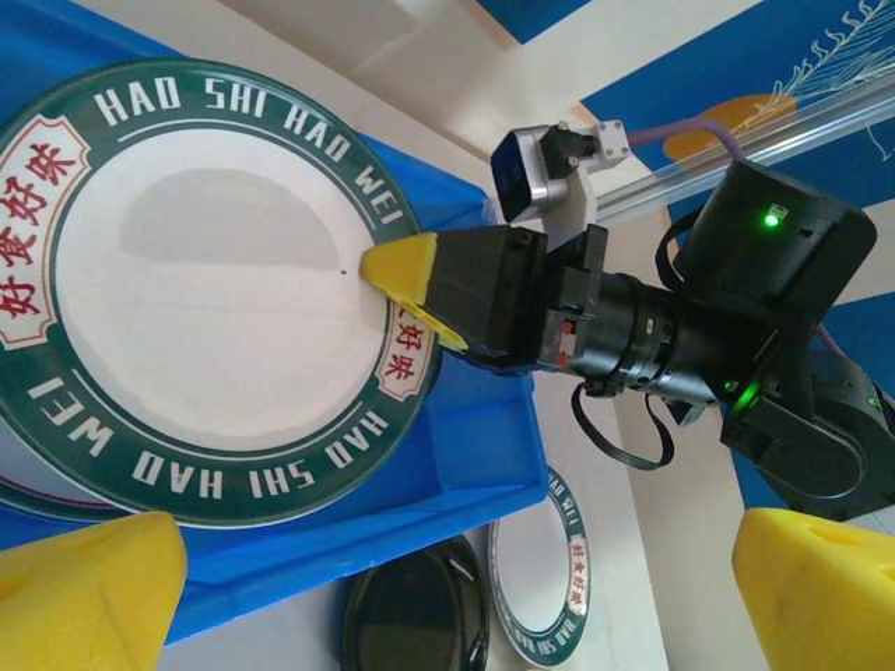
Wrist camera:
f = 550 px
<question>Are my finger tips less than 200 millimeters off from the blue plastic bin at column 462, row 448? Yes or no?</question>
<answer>no</answer>
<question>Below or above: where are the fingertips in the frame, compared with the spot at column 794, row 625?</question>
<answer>above</answer>
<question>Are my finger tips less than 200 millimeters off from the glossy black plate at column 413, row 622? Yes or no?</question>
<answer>no</answer>
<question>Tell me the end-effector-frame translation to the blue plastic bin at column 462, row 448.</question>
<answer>right by 7 millimeters, down by 195 millimeters and forward by 282 millimeters</answer>
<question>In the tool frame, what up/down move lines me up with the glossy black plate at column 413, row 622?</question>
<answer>down by 274 millimeters</answer>
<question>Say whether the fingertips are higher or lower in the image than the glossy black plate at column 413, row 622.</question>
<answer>higher</answer>
